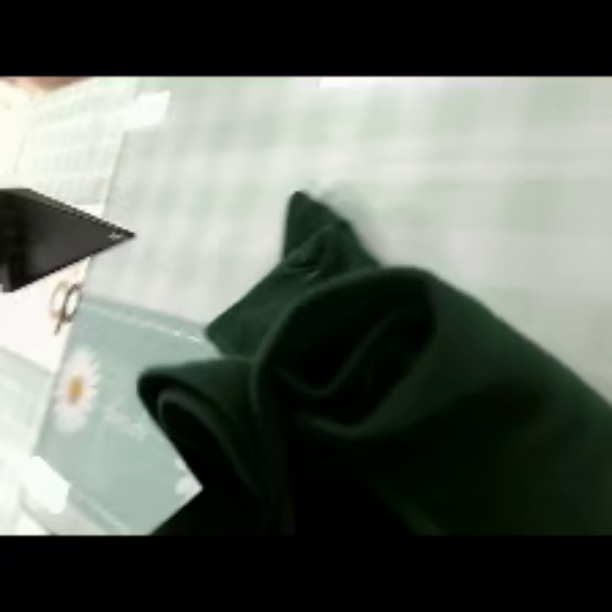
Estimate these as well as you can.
### How far is pixel 195,342 from me, looking through this camera?
(1) 37.7 cm
(2) 66.4 cm
(2)

### Estimate the distance between the camera and pixel 310,255.
(1) 55.8 cm
(2) 28.0 cm
(3) 111.0 cm
(4) 14.1 cm
(1)

### What's the as-the-crow-flies distance from pixel 195,222 to pixel 310,255?
(1) 41.7 cm
(2) 20.8 cm
(3) 10.3 cm
(2)

### How far from the camera would you say pixel 184,113 is?
(1) 54.6 cm
(2) 78.7 cm
(3) 113.5 cm
(4) 163.5 cm
(2)

### Please tell me the depth of pixel 189,157 as seen from the camera.
(1) 51.6 cm
(2) 75.5 cm
(2)

